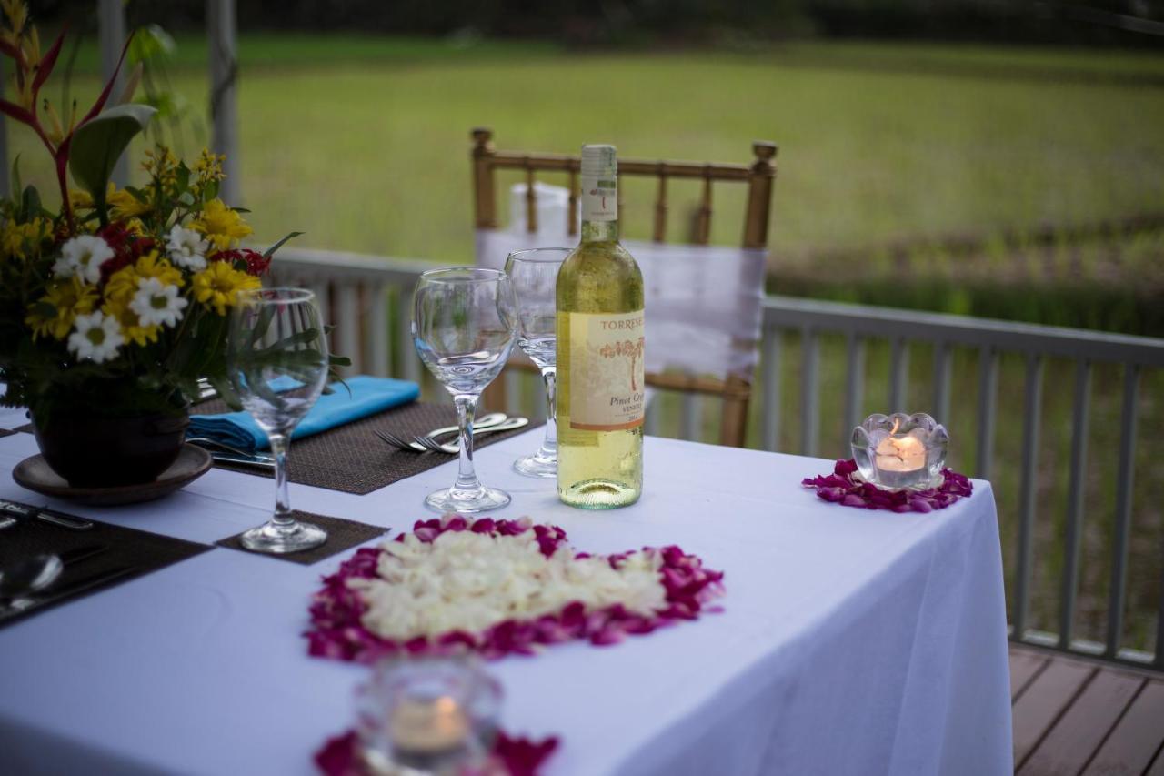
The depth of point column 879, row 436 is 148 centimeters.
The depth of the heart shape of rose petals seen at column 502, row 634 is 116 centimeters.
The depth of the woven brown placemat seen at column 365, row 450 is 163 centimeters.
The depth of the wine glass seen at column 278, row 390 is 128 centimeters.
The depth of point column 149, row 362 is 139 centimeters.
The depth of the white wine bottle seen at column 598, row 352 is 137 centimeters.
